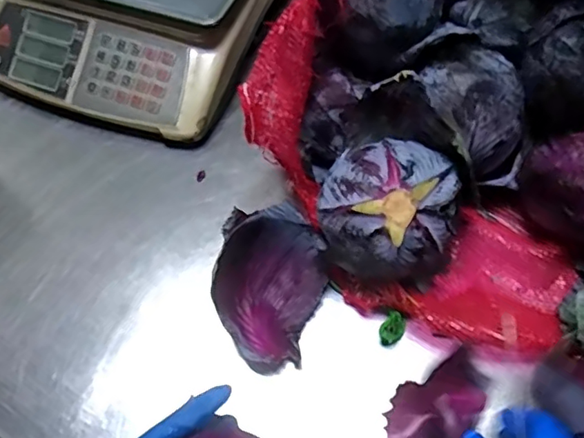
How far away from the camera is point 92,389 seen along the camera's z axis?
511 millimetres

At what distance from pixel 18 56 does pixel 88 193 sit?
215mm

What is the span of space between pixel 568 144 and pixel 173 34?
1.501 feet

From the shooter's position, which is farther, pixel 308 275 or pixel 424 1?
pixel 308 275

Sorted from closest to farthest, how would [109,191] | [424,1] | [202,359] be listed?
[424,1], [202,359], [109,191]

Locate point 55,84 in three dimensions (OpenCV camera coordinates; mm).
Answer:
(-291, -165, 677)

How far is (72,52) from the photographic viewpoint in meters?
0.671

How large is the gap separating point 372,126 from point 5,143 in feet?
1.425

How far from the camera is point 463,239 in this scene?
56.0 cm

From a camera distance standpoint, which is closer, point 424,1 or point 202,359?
point 424,1

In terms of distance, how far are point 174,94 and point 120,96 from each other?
0.239 feet

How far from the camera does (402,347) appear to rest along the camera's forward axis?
55.6 cm

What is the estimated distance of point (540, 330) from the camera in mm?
499

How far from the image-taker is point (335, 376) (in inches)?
21.79

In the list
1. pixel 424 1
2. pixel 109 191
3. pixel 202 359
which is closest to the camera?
pixel 424 1

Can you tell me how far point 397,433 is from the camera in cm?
39.9

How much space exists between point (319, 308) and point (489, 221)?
202mm

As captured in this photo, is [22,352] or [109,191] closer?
[22,352]

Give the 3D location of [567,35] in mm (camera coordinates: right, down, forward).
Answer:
(234, -156, 467)

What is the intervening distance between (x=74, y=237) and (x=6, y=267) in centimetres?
7.5

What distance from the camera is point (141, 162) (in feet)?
2.136

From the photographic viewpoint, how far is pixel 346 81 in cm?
54.9

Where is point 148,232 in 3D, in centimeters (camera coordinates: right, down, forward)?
(-15.6, 1.4, 60.0)
